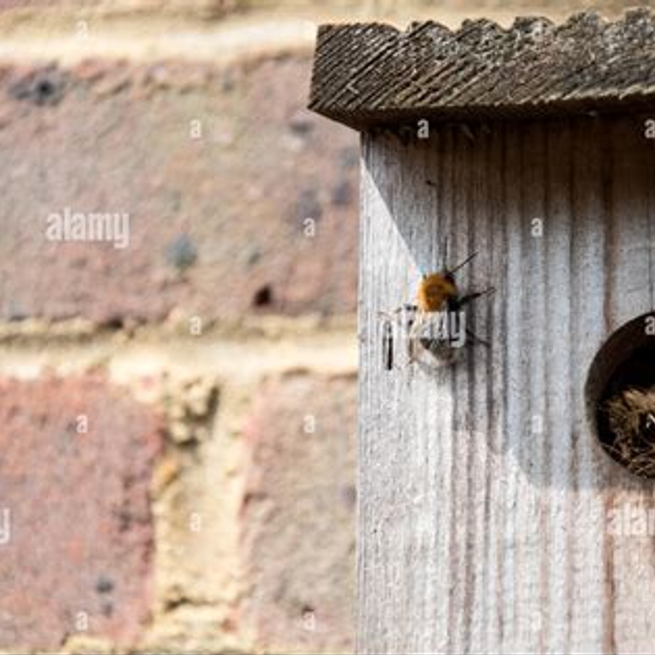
Q1. How far is the weathered brick at <302, 516> from where the picture was taken? I need it in inches. Return JSON.
A1. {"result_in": 29.1}

